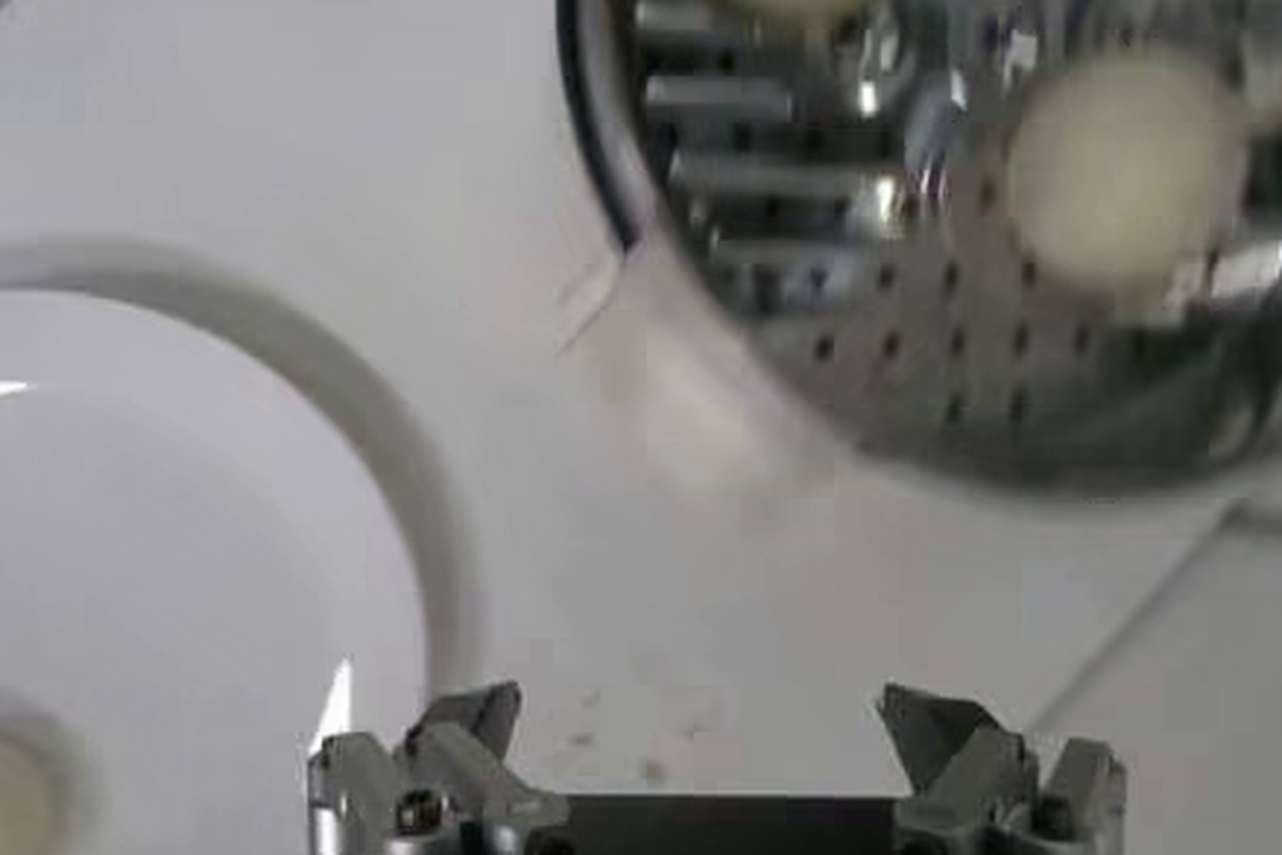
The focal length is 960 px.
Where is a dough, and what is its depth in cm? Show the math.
Pixel: (1131, 142)
Opposite edges: (1126, 54), (1126, 291)
Apparent size = 291 - 54 = 237 px
Actual size: about 7.9 cm
Distance from the camera = focal length * actual size / apparent size = 960 * 7.9 / 237 = 32.0 cm
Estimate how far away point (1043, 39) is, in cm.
32.5
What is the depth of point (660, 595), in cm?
48.8
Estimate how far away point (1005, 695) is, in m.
0.527
